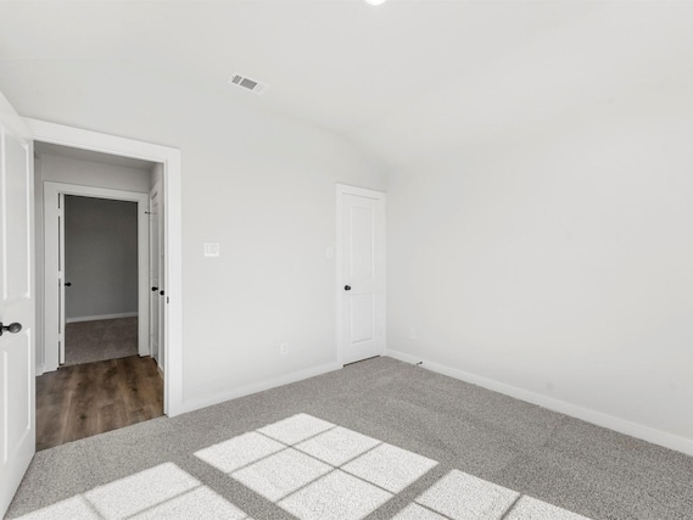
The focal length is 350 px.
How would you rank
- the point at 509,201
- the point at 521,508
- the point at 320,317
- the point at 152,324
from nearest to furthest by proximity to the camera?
the point at 521,508, the point at 509,201, the point at 320,317, the point at 152,324

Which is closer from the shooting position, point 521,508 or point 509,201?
point 521,508

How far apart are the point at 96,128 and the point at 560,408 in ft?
13.4

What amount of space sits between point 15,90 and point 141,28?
34.6 inches

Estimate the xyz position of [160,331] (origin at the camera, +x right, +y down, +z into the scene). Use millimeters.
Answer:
(-1881, 729, 3690)

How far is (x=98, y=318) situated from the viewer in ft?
23.9

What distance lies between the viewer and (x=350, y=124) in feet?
12.1

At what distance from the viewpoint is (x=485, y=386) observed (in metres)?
3.37

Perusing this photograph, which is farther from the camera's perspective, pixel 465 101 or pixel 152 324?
pixel 152 324

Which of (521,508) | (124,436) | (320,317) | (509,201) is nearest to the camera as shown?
(521,508)

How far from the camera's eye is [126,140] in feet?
8.74

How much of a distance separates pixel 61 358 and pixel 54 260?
3.95 feet

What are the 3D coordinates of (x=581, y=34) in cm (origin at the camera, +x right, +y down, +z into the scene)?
(145, -138, 211)

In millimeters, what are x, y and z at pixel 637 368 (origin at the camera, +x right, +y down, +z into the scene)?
(2069, 769, 2427)

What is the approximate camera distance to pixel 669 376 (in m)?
2.29

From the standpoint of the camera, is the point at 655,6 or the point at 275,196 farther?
the point at 275,196

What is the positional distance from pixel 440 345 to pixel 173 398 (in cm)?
259

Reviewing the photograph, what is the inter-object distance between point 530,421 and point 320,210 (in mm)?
2701

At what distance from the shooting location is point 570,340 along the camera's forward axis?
279 cm

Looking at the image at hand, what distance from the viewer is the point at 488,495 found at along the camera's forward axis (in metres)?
1.85

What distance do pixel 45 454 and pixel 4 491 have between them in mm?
653

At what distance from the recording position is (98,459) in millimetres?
2289

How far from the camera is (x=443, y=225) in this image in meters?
3.77
